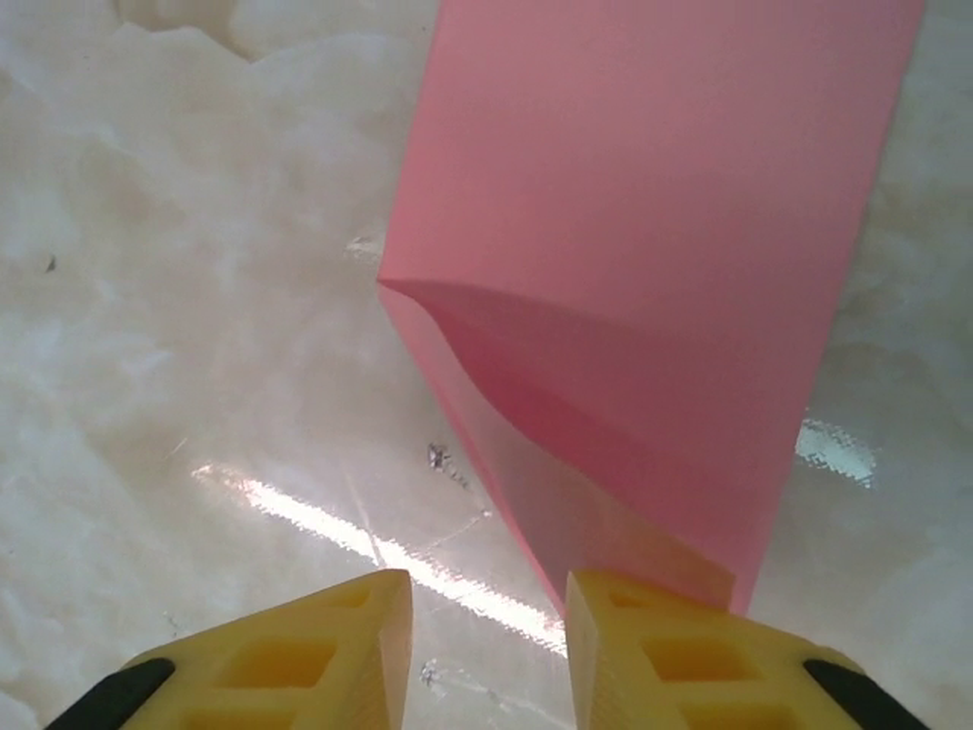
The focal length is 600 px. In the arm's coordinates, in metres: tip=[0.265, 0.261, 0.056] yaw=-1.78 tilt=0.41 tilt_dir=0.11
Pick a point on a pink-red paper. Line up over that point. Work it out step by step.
Pink-red paper: pixel (636, 178)
Where the gripper would land: (516, 509)
Offset right in the image ≈ 0.026 m
Offset up in the image ≈ 0.074 m
Image right, in the arm's axes = (cos(yaw), sin(yaw)) = (cos(-1.78), sin(-1.78)) = (-0.208, -0.978)
Image up, in the arm's axes = (-sin(yaw), cos(yaw)) = (0.978, -0.208)
Move = offset right × image right + offset up × image up = 0.026 × (-0.208, -0.978) + 0.074 × (0.978, -0.208) = (0.067, -0.041) m
Goal = tip + move = (0.265, 0.261) + (0.067, -0.041) = (0.332, 0.220) m
Length of the move = √(0.067² + (-0.041)²) = 0.079 m
Already lined up (within 0.02 m)? 0.079 ≥ 0.02, so no
